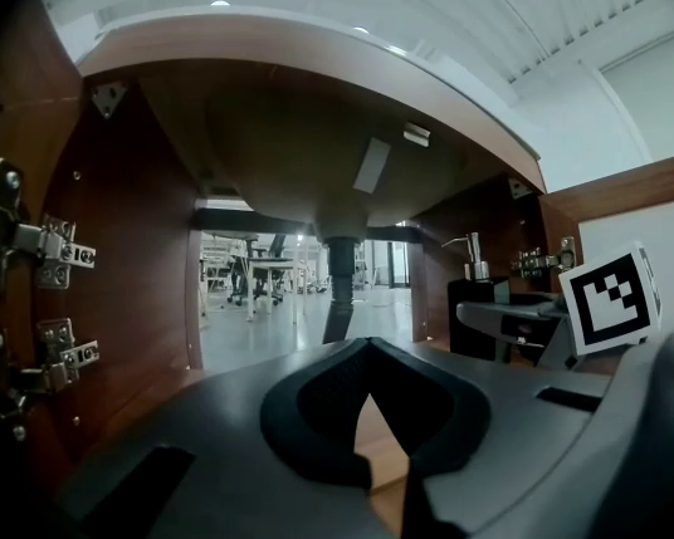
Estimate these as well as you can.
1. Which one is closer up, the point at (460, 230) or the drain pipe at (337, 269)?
the drain pipe at (337, 269)
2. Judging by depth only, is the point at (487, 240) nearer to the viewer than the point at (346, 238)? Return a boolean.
false
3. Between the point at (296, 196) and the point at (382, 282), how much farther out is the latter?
~507.7 centimetres
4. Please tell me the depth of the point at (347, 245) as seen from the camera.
~26.4 centimetres
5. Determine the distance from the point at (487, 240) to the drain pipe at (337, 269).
~30.1 centimetres
